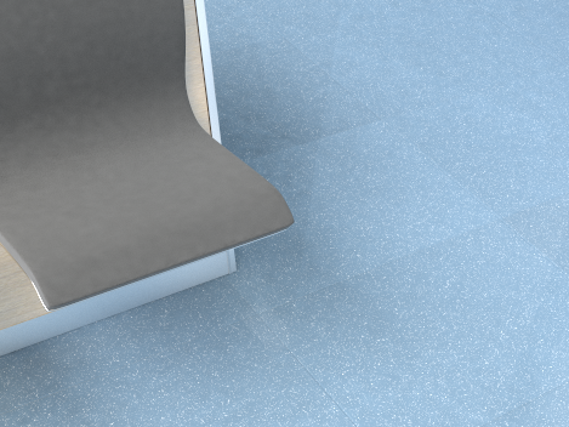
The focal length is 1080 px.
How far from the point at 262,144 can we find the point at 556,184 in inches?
31.0

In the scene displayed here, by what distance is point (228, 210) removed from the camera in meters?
1.96

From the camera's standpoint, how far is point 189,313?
2.32 m

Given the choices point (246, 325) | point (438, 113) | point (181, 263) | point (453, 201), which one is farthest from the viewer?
point (438, 113)

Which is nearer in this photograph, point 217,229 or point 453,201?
point 217,229

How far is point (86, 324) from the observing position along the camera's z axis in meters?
2.26

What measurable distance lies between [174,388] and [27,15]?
77 centimetres

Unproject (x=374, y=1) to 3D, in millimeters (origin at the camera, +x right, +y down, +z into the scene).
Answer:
(295, -691, 3559)

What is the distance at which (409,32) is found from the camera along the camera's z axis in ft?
11.2

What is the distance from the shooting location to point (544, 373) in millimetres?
2296

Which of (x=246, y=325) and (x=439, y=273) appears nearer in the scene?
(x=246, y=325)

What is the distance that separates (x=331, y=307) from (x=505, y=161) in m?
0.80

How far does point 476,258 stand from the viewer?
258cm

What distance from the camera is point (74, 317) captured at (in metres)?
2.24

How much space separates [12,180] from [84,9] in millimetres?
340

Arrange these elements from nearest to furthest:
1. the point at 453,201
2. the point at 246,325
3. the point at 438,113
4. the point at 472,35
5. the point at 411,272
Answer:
the point at 246,325, the point at 411,272, the point at 453,201, the point at 438,113, the point at 472,35

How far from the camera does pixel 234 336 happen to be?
228 cm

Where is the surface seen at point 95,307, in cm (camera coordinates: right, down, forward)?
(-40, 20, 226)

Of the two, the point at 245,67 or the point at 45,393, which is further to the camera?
the point at 245,67

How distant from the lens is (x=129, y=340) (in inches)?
88.2

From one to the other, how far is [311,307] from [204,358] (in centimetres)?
29

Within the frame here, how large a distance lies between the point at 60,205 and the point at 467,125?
1450 mm

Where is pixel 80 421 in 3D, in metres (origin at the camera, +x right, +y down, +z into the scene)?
(-0.39, 0.40, 2.06)
